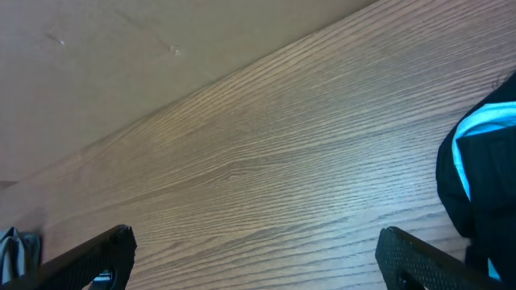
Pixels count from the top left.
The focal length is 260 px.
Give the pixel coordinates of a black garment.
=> x=484, y=185
